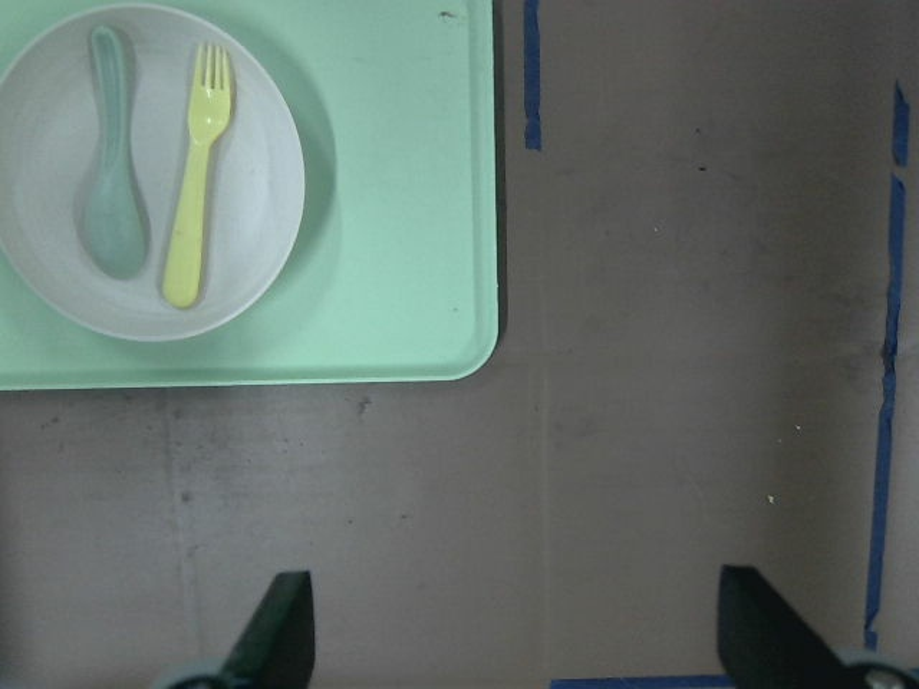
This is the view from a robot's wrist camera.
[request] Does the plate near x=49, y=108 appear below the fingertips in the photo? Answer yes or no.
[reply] No.
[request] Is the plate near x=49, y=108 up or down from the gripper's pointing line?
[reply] Up.
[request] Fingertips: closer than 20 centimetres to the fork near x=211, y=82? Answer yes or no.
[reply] No.
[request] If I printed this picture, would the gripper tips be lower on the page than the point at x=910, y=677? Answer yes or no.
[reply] No.
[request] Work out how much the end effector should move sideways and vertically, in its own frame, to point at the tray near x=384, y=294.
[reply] 6.6 centimetres to the left, 6.2 centimetres up.
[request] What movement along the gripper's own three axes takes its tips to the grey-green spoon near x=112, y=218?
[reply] 23.8 centimetres to the left, 11.1 centimetres up, 27.5 centimetres forward.
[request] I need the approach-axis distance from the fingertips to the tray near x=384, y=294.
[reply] 28.7 centimetres.
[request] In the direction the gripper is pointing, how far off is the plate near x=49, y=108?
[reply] 27.2 centimetres.
